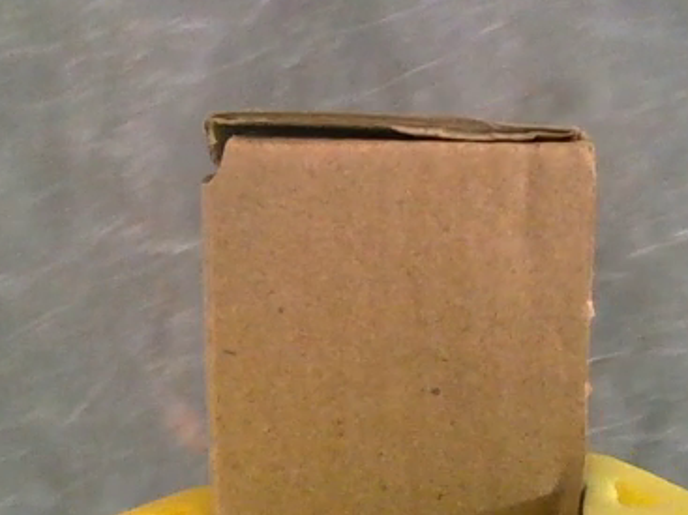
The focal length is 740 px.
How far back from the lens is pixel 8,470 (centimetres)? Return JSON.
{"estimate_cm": 27.1}

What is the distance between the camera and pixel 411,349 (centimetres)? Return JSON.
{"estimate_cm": 7.8}

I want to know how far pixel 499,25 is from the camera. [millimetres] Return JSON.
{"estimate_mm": 205}

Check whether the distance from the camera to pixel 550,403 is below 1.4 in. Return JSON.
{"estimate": false}

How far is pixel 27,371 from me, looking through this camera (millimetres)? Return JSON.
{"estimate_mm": 262}

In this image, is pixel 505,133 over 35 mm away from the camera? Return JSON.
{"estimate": true}

